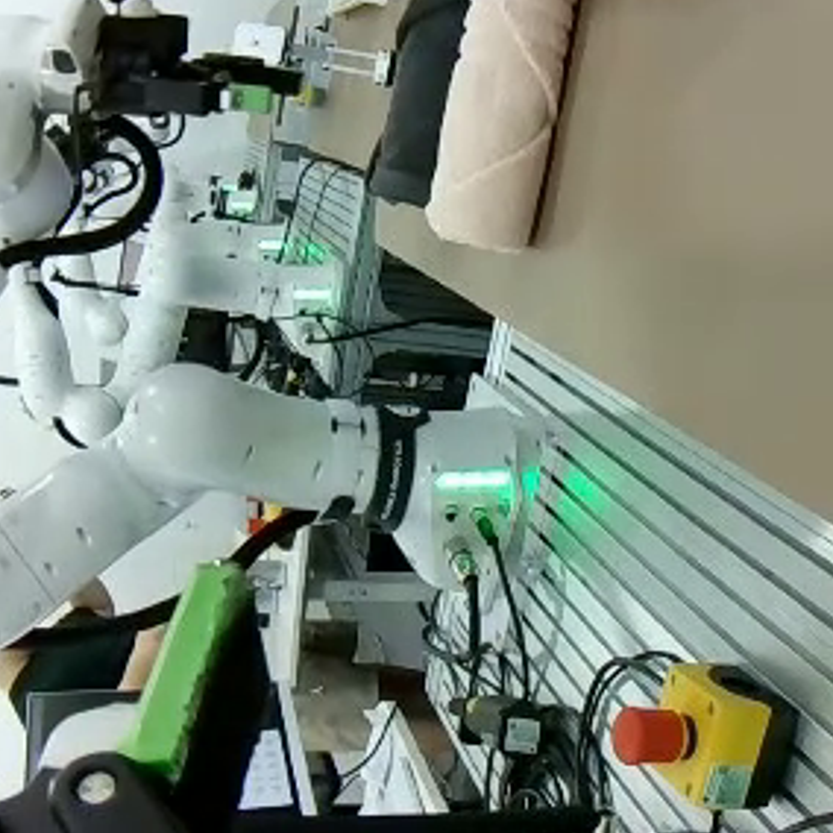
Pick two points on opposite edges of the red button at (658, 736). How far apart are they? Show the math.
Real span ≈ 4.9 cm
Endpoints: (611, 736), (690, 736)
Apparent span = 690 - 611 = 79 px
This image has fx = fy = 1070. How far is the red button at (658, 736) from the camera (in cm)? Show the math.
Depth = focal length × real span / apparent span = 1070 × 4.9 / 79 = 66.4 cm
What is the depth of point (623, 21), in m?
0.640
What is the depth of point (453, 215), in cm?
71.3
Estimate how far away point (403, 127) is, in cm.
85.2
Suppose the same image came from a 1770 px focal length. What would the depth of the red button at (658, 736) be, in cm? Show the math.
Depth = focal length × real span / apparent span = 1770 × 4.9 / 79 = 109.8 cm
